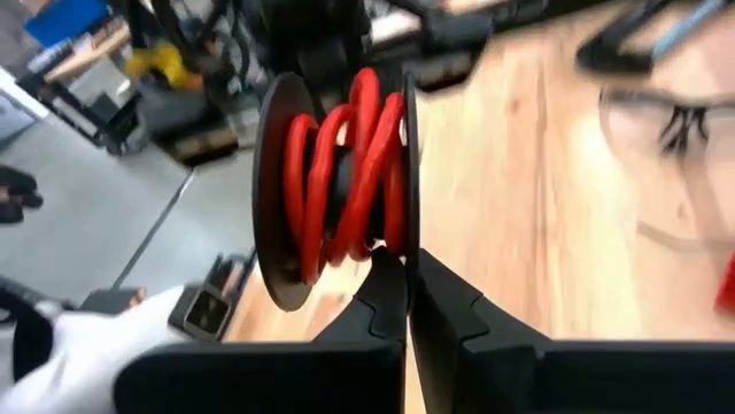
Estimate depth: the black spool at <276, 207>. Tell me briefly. 10.5 centimeters.
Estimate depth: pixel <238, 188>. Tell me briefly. 211.8 centimeters.
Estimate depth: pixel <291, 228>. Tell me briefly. 10.9 centimeters.
